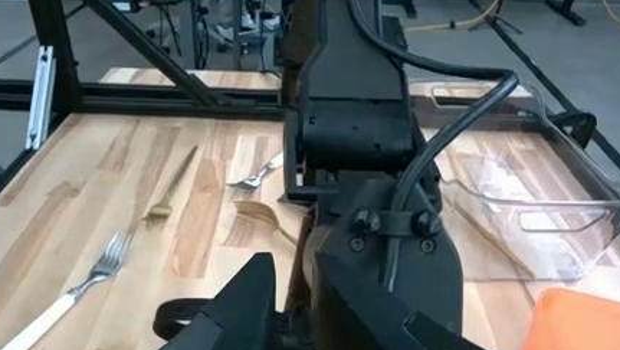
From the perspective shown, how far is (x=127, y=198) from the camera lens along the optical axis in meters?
0.552

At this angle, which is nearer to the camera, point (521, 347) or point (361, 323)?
point (361, 323)

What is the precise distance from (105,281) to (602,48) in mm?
4067

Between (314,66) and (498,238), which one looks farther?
(498,238)

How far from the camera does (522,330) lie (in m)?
0.427

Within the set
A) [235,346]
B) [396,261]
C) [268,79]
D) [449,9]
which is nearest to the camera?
[235,346]

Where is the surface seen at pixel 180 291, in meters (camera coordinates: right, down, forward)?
(-0.125, 0.112, 0.432)

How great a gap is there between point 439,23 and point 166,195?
387.7 cm

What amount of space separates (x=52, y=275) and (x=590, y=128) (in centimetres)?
73.5

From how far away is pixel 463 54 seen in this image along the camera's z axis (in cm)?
342.8

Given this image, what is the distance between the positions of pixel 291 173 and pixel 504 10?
15.500 ft

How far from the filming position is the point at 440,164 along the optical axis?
652 mm

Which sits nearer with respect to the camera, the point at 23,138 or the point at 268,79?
the point at 23,138

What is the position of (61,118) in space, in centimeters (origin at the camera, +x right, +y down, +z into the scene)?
(-40.5, -9.2, 71.8)

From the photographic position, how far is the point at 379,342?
0.068 meters

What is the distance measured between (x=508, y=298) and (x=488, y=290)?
0.061 ft

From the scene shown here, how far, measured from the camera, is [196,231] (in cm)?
50.9

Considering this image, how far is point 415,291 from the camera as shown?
0.627 feet

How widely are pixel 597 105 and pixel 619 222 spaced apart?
108.73 inches

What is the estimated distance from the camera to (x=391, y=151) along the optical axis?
25.8 centimetres

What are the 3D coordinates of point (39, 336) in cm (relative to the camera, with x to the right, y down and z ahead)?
(-23.4, 13.9, 37.2)

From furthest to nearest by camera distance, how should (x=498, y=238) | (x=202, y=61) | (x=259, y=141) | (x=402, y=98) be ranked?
1. (x=202, y=61)
2. (x=259, y=141)
3. (x=498, y=238)
4. (x=402, y=98)

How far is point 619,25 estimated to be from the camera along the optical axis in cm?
408.3
